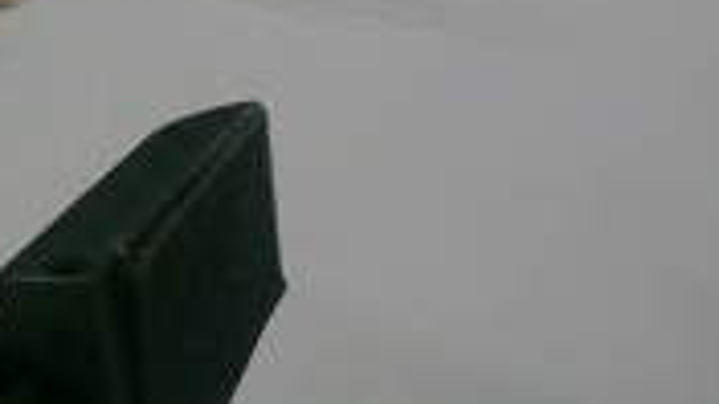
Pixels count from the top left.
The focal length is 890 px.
### The point at (x=488, y=185) is how far from the camera? Use m. Digits only.
0.216

### How far is the point at (x=447, y=295) from me, looking through this camera? Use m. Digits only.
0.195

### Tell me how much more distant the point at (x=271, y=91) is than the point at (x=561, y=320). Use m. Digits only.
0.086

### Which is more close to camera, the point at (x=288, y=206) or the point at (x=46, y=108)?
point at (x=288, y=206)

### In three-dimensional space, how far apart are the point at (x=655, y=55) and the point at (x=561, y=320)? Use m. Digits only.
0.092

